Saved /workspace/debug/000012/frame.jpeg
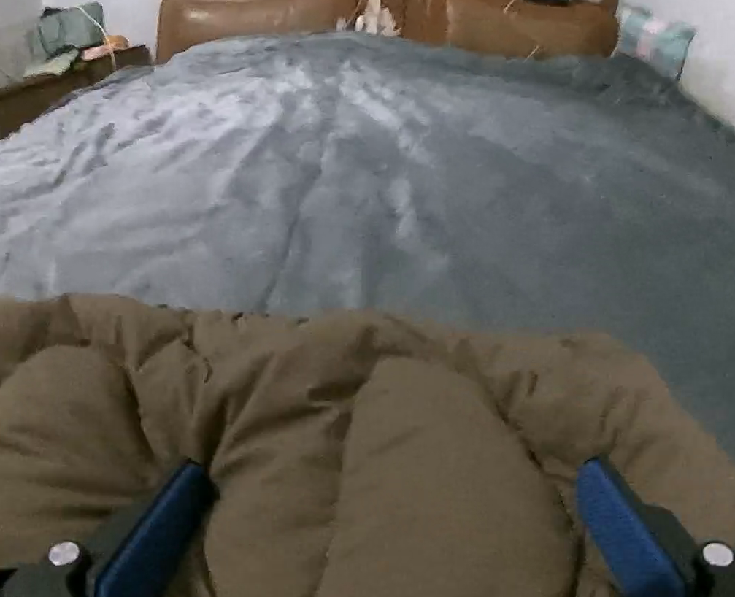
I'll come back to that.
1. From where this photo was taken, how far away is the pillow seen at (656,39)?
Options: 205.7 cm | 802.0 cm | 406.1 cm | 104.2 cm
104.2 cm
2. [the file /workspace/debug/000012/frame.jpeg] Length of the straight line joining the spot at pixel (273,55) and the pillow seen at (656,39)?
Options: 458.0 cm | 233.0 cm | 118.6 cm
118.6 cm
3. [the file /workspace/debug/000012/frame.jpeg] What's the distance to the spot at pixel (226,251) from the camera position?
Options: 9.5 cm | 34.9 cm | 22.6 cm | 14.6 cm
34.9 cm
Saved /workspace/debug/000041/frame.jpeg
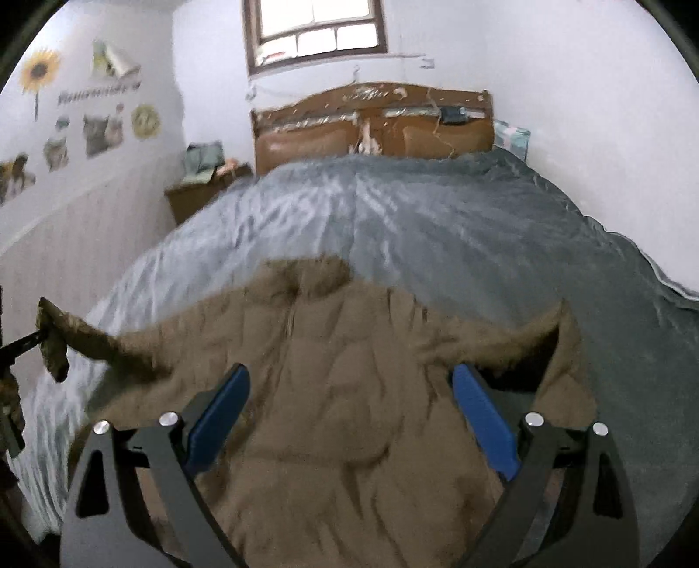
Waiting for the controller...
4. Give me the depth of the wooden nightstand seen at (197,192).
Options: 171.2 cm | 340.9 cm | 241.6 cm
171.2 cm
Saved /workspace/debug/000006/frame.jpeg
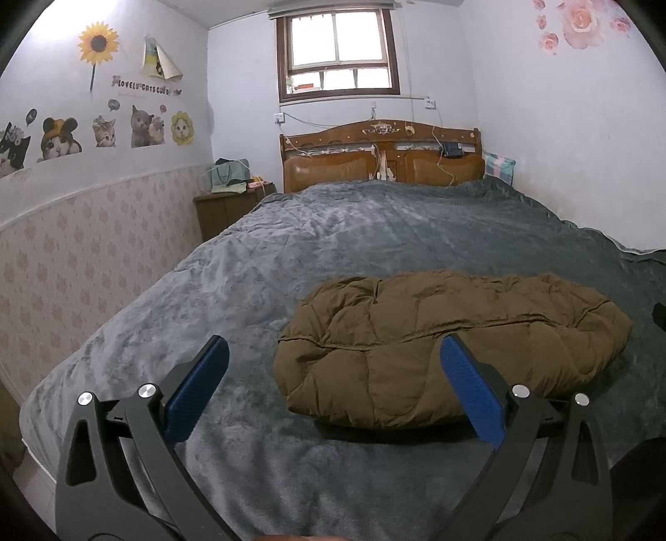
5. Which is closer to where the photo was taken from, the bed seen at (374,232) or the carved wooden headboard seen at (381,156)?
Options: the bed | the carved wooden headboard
the bed
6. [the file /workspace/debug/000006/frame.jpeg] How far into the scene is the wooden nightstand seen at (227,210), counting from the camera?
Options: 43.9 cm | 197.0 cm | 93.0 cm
197.0 cm
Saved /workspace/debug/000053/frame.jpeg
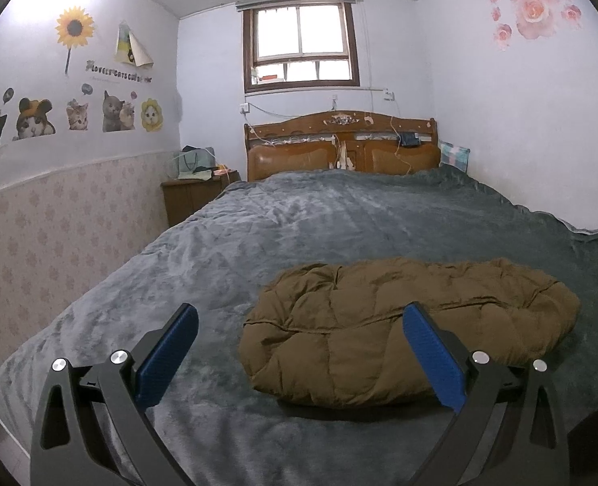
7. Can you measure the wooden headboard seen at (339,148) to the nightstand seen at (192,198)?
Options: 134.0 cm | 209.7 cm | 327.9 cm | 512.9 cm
134.0 cm
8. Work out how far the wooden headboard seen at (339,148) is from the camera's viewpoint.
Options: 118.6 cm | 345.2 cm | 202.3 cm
202.3 cm
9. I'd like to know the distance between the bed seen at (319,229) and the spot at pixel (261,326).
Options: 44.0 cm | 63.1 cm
63.1 cm
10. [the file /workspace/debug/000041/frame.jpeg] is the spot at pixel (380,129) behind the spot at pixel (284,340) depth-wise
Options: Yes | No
Yes
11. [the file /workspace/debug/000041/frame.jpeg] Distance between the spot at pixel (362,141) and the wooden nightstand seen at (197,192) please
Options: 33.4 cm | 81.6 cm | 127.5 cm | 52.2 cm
127.5 cm
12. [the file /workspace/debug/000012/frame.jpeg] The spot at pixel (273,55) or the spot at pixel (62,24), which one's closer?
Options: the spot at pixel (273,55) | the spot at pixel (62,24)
the spot at pixel (273,55)
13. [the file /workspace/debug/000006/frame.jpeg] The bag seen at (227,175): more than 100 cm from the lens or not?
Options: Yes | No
Yes
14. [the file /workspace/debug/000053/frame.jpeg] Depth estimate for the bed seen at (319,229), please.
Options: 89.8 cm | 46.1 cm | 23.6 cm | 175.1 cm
89.8 cm
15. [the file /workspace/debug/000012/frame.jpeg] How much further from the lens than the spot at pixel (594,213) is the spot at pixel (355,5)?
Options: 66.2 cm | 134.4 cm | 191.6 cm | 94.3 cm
94.3 cm
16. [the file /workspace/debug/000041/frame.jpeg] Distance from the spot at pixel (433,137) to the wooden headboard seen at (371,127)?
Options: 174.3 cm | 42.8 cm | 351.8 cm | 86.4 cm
42.8 cm
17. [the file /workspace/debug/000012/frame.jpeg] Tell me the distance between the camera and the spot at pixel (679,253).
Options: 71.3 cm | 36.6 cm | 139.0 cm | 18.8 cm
36.6 cm
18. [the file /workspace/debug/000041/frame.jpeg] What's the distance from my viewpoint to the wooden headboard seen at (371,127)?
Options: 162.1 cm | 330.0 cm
162.1 cm
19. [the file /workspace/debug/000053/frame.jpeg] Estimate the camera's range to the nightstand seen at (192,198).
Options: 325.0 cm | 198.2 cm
198.2 cm
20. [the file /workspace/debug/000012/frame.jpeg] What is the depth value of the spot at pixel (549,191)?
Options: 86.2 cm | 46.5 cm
46.5 cm
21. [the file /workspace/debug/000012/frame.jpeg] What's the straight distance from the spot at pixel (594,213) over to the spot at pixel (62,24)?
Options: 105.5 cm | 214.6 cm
214.6 cm
